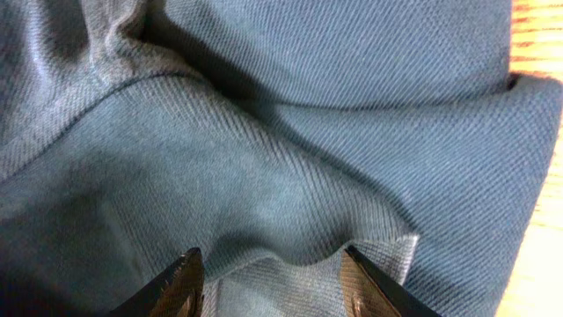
[request] Are my finger tips less than 9.6 cm off from the cloth at <268, 132>?
A: No B: Yes
[reply] B
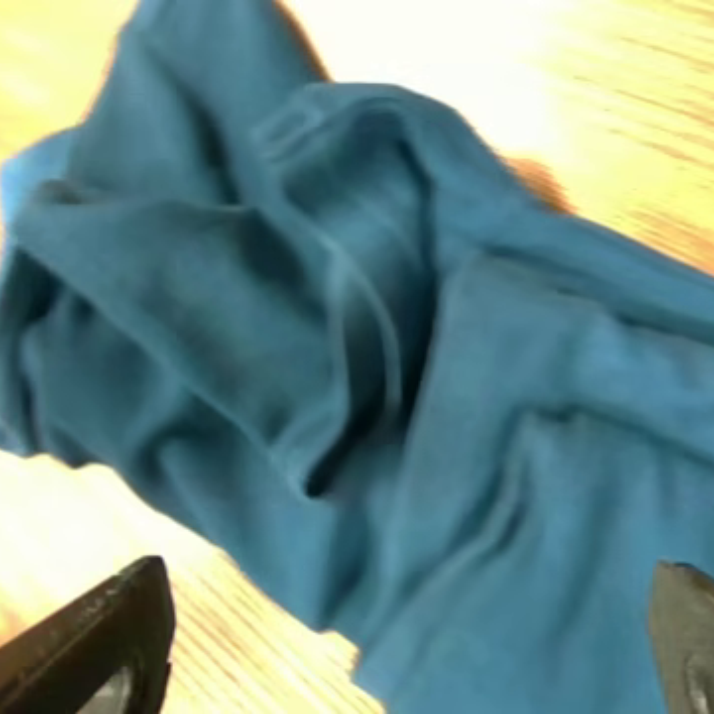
[request] Are my finger tips less than 21 cm off from the cloth at <459, 407>?
A: No B: Yes
[reply] B
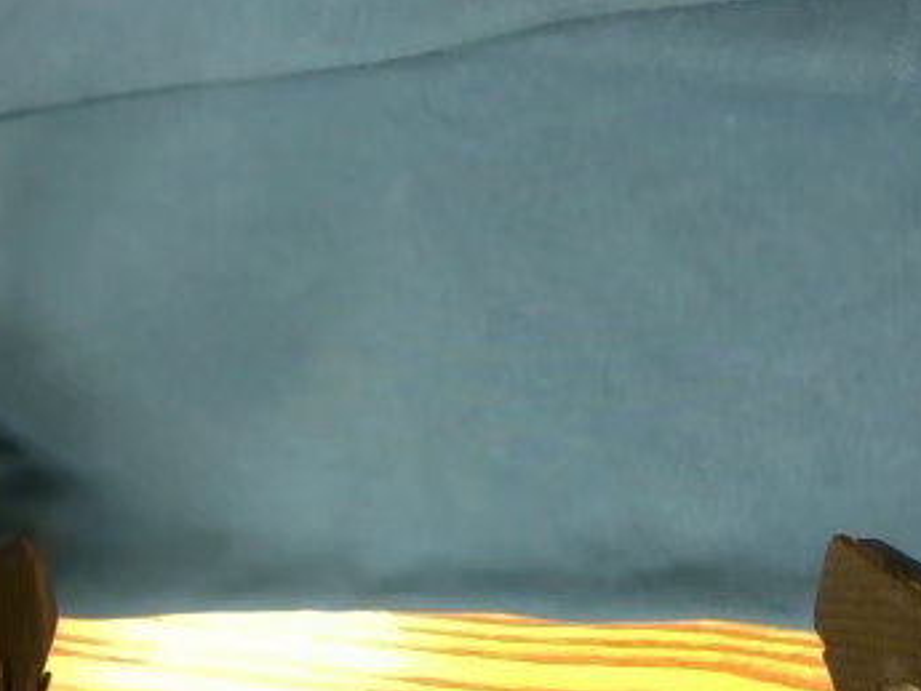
[request] Are my finger tips less than 8.9 cm off from the cloth at <412, 206>?
A: Yes B: No
[reply] B
